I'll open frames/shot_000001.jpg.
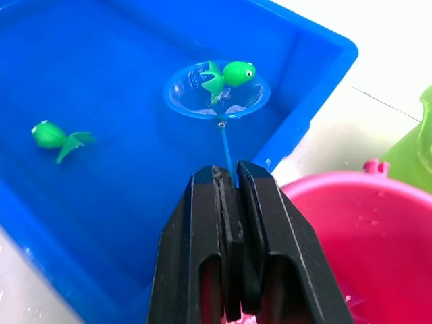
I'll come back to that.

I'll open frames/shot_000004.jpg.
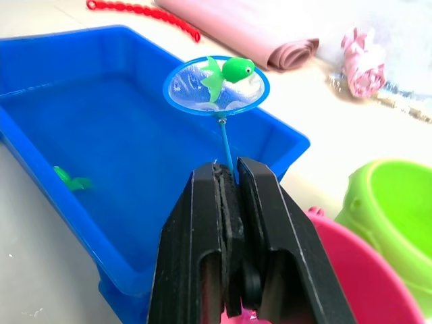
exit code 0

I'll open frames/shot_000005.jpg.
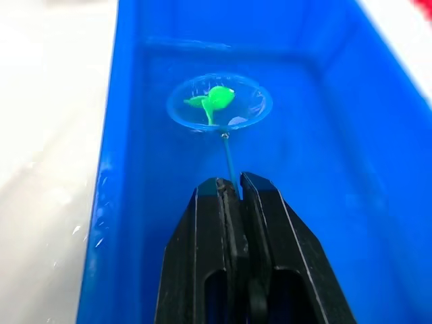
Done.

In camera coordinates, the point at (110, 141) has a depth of 11.8 centimetres.
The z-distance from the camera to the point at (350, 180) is 20.5 centimetres.
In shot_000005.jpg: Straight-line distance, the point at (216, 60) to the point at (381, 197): 18.2 centimetres.
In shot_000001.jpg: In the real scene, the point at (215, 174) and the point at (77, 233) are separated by 13.2 centimetres, point to point.
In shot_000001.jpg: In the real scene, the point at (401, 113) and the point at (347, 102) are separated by 5.7 centimetres, point to point.
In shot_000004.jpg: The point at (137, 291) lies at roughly 12.4 centimetres from the camera.
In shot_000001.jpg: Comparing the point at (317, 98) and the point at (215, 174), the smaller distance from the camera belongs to the point at (215, 174).
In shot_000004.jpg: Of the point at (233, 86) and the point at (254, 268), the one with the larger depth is the point at (233, 86).
